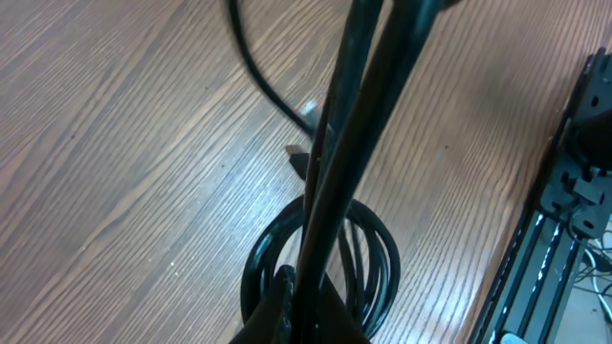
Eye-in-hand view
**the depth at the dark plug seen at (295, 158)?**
The range from the camera to the dark plug seen at (295, 158) is 34.3 cm.

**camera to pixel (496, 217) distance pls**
Relative to the camera, pixel (496, 217) sits at a depth of 34.0 cm.

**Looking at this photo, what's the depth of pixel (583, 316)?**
From the lens, pixel (583, 316) is about 30.6 cm away.

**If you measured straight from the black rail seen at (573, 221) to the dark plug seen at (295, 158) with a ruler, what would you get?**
The estimated distance from the dark plug seen at (295, 158) to the black rail seen at (573, 221) is 29.3 cm.

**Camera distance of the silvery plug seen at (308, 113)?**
The image puts the silvery plug seen at (308, 113) at a depth of 36.0 cm.

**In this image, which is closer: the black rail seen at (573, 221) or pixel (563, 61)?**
Measured from the camera, the closer of the black rail seen at (573, 221) and pixel (563, 61) is the black rail seen at (573, 221).

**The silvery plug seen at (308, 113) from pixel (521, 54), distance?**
The estimated distance from pixel (521, 54) to the silvery plug seen at (308, 113) is 29.7 cm.

